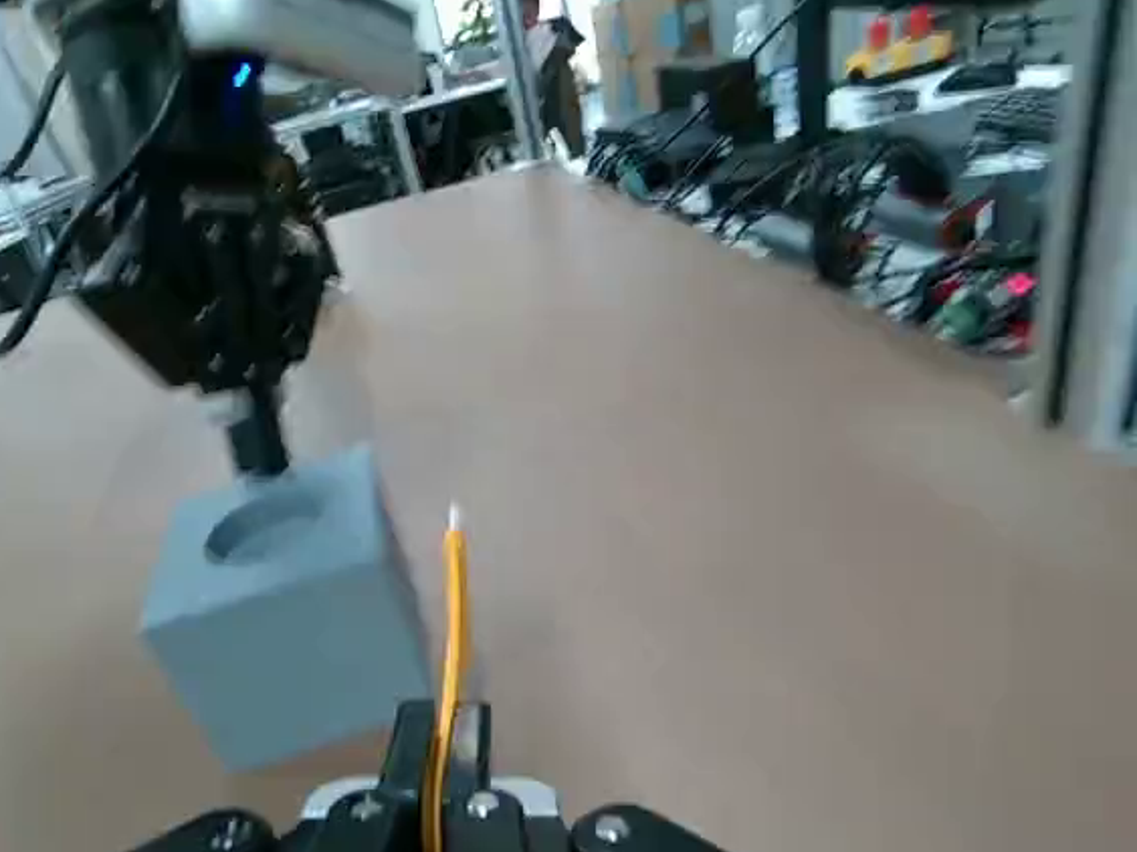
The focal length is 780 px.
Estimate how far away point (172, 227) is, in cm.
29.9
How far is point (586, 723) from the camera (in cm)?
29.2
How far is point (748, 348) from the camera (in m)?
0.539
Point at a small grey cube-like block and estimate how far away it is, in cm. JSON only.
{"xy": [281, 626], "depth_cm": 27.7}
